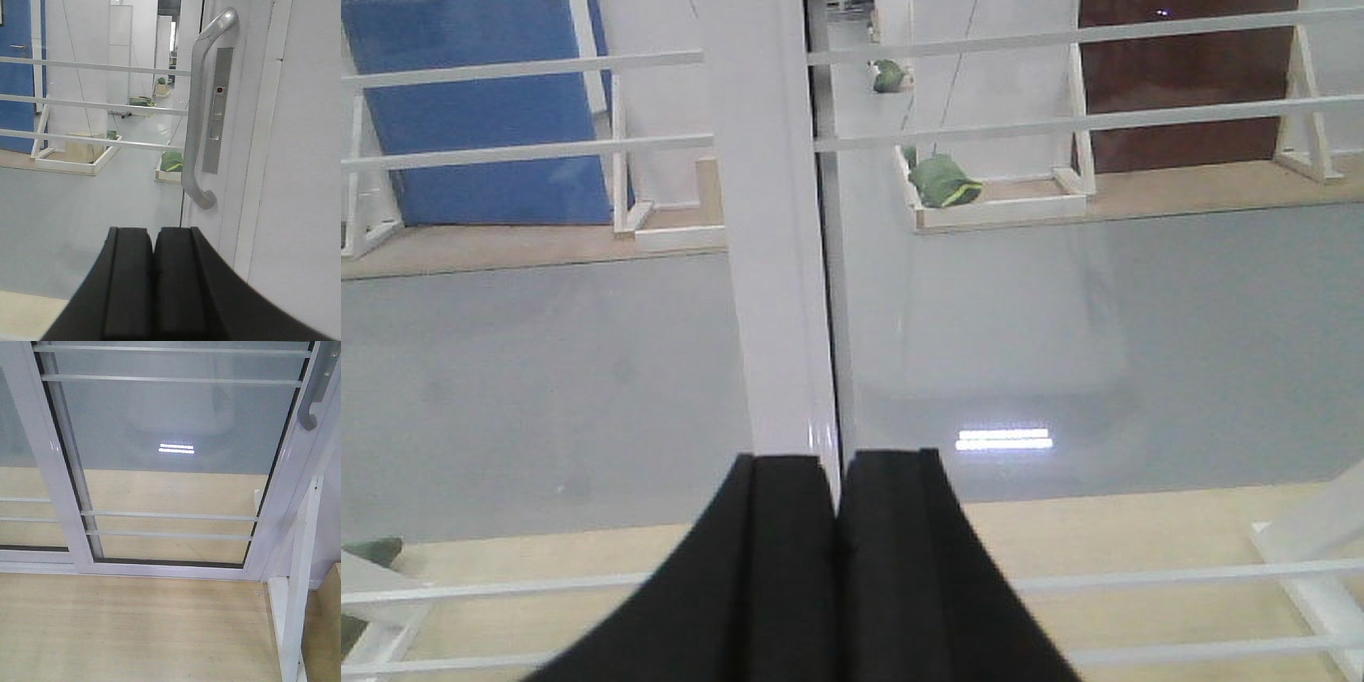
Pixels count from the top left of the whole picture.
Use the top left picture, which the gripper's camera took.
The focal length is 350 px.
Between the curved grey handle near (200, 121) and the spot at (274, 278), the one that lies farther from the camera is the spot at (274, 278).
Of the spot at (111, 219) and the spot at (255, 73), the more remote from the camera is the spot at (111, 219).
Along the camera's viewing axis, the spot at (284, 10) is 21 inches out.
As far as I can tell, the narrow lock plate near (217, 106) is 22 inches from the camera.
